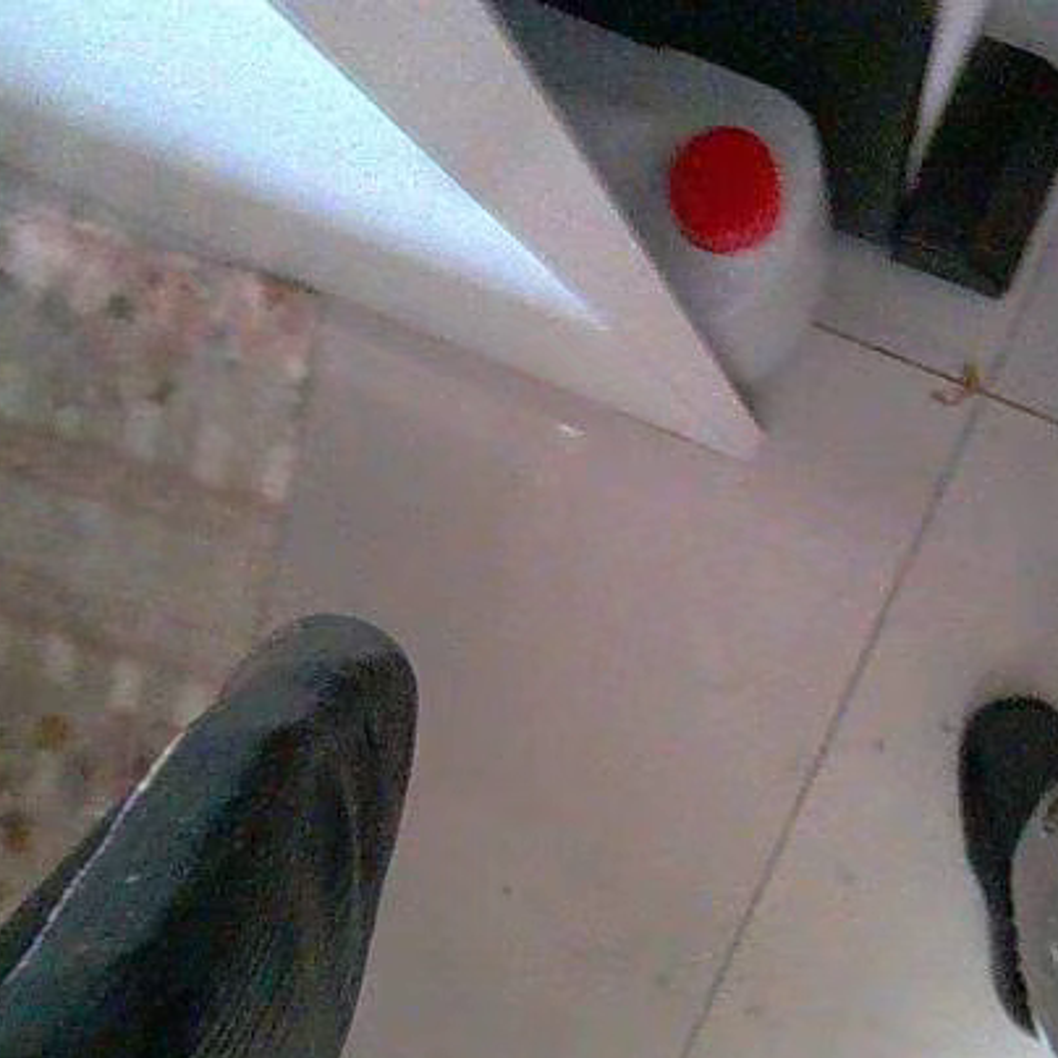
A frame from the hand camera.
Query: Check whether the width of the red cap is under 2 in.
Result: yes
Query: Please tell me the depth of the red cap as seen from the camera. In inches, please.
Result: Approximately 15.1 in.
